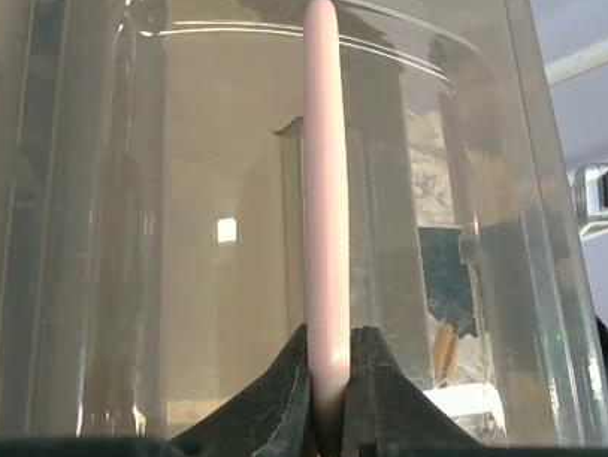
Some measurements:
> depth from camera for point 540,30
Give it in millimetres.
It's about 657 mm away.
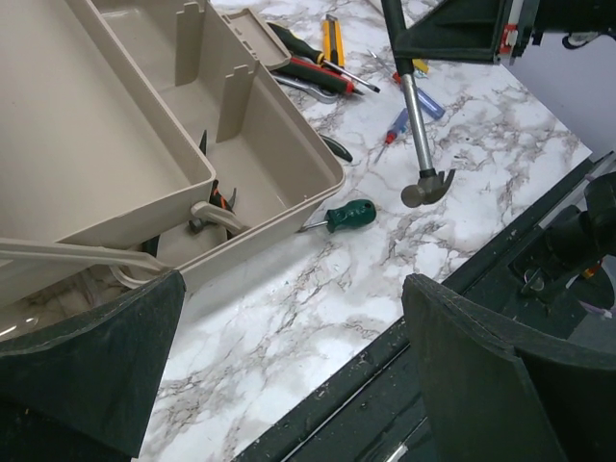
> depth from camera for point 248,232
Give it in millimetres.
It's about 297 mm away.
